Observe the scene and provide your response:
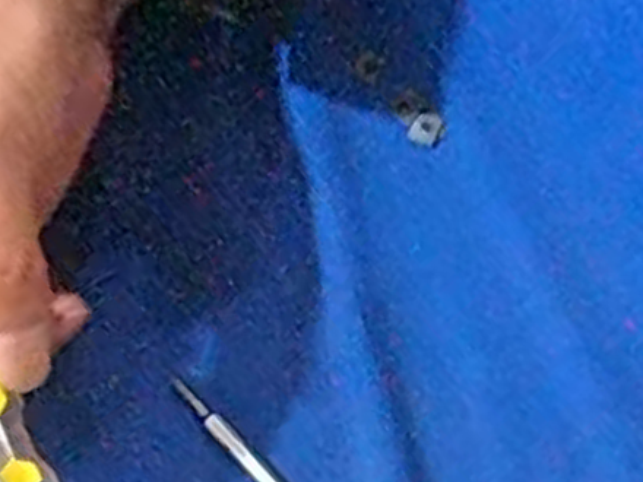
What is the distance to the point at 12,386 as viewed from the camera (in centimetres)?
28.1

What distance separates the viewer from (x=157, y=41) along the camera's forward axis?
0.347 m

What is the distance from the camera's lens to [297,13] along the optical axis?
0.366 metres

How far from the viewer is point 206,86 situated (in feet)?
1.158

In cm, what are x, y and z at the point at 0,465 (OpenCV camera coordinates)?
(-7.8, 5.6, 27.2)

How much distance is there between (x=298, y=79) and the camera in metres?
0.364

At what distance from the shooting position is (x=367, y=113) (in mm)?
375

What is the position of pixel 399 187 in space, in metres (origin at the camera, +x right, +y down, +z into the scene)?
(0.028, -0.018, 0.381)

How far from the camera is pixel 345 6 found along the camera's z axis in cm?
37.7

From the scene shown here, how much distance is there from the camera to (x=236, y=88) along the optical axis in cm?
35.6

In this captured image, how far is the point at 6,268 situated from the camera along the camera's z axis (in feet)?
0.905

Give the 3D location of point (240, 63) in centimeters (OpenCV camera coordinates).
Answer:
(-2.5, -5.6, 35.7)
